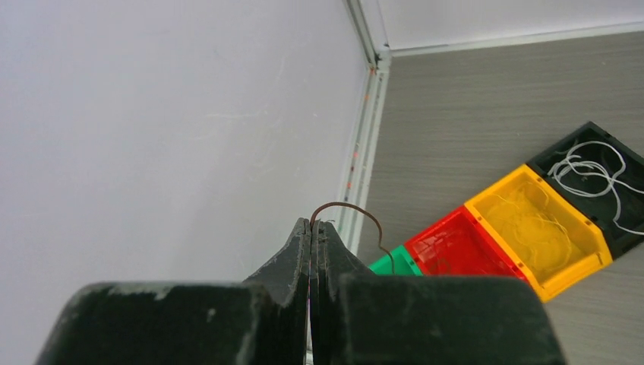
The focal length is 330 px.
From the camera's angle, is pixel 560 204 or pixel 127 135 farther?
pixel 560 204

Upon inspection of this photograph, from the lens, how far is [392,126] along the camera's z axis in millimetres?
752

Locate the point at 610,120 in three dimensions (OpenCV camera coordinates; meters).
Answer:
(0.521, -0.113, 0.585)

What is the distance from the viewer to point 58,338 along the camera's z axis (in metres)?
0.03

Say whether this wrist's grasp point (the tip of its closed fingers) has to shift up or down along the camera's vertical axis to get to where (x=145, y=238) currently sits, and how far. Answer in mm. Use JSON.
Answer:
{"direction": "down", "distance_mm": 36}

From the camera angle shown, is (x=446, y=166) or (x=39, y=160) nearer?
(x=39, y=160)

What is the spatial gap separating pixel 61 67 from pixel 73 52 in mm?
16

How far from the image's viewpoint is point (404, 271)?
1.786ft

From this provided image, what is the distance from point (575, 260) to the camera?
0.51 m

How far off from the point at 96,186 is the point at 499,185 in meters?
0.55

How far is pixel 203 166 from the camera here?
0.39 meters

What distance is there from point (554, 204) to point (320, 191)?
0.41m

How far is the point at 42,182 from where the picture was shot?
0.792ft

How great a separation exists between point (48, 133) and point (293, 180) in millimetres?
370

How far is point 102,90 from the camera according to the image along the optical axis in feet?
0.90

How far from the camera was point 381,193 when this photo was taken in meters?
0.70

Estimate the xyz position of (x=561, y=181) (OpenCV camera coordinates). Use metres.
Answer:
(0.421, -0.003, 0.571)

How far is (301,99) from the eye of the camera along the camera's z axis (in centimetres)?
58.4

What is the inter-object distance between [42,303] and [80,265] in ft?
0.12

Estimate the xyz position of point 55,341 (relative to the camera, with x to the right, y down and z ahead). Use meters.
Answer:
(-0.025, 0.015, 0.031)

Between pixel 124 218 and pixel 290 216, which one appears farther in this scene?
pixel 290 216

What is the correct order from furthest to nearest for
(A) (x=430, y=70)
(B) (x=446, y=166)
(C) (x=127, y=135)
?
(A) (x=430, y=70)
(B) (x=446, y=166)
(C) (x=127, y=135)

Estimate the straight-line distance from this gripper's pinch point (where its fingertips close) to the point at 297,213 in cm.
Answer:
44.9

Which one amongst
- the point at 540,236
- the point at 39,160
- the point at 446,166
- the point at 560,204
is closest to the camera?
the point at 39,160

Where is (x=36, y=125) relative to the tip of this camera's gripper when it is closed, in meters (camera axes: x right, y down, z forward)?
(-0.204, -0.060, 0.086)

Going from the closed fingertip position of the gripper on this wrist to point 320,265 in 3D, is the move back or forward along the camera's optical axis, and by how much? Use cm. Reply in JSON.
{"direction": "back", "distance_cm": 6.0}

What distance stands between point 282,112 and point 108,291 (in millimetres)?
517
